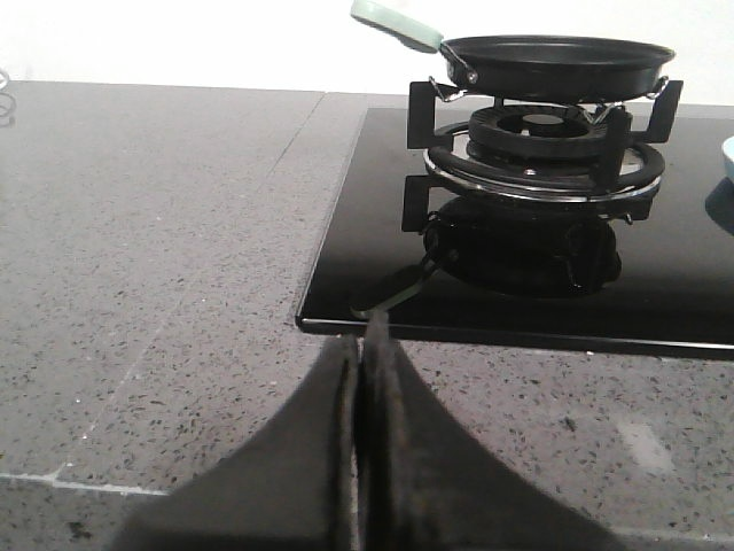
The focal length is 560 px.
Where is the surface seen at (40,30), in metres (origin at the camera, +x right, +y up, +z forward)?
(-0.403, 0.270, 0.697)

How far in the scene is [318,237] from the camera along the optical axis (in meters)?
0.336

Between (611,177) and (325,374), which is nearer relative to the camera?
(325,374)

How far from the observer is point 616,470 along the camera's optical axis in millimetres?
184

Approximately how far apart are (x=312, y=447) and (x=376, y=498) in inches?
0.65

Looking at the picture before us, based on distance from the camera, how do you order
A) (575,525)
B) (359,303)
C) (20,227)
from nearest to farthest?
(575,525) → (359,303) → (20,227)

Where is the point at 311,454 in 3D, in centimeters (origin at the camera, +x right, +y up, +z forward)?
(-0.7, -2.6, 7.3)

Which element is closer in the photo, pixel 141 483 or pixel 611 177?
pixel 141 483

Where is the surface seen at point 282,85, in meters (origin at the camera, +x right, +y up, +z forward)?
(-0.108, 0.207, 0.710)

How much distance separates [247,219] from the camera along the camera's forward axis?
1.168 feet

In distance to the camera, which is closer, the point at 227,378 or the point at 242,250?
the point at 227,378

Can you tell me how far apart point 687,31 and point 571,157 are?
389 millimetres

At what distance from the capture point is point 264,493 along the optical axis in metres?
0.062

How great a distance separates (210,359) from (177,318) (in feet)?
0.122

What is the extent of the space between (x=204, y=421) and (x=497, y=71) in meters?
0.280

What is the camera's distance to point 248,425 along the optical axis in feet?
0.650

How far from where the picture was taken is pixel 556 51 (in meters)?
0.481

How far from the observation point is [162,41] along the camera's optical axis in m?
0.694

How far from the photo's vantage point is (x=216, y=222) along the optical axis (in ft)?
1.154

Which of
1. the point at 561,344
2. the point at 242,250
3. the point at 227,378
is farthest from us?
the point at 242,250

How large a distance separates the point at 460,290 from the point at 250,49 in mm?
530

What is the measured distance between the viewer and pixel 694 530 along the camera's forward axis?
0.539 feet

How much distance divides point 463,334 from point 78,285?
0.191 meters
